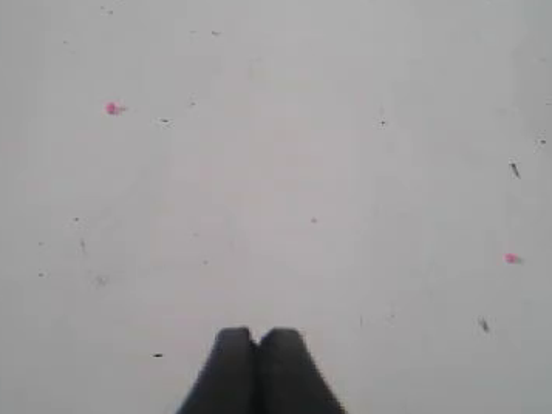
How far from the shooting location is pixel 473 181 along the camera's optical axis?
0.970ft

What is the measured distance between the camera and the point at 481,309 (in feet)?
0.860

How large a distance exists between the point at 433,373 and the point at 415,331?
0.049 feet

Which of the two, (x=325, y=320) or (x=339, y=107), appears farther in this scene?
(x=339, y=107)

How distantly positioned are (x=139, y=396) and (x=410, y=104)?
0.166 meters

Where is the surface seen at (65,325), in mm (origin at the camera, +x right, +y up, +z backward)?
(-69, -39, -248)

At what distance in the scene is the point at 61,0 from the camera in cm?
35.8

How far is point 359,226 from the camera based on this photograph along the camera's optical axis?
0.281 m

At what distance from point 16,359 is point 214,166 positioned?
0.102m

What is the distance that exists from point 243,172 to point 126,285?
0.066 m

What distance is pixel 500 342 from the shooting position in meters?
0.255

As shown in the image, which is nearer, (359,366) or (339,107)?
(359,366)

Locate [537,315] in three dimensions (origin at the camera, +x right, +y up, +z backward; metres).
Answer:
(0.087, -0.036, -0.262)

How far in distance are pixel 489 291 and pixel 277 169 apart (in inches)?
3.53

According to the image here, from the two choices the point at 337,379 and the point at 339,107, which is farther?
the point at 339,107

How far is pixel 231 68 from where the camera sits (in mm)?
333

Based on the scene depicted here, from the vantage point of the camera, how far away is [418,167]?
0.982ft

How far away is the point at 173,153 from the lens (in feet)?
0.977

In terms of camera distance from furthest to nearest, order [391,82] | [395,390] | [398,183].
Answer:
[391,82]
[398,183]
[395,390]

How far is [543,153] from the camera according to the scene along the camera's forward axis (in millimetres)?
306

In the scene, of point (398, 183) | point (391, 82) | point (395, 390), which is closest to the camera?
point (395, 390)

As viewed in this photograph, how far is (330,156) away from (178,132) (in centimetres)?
6.2

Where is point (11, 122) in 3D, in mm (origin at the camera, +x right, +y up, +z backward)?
(-107, 34, -304)
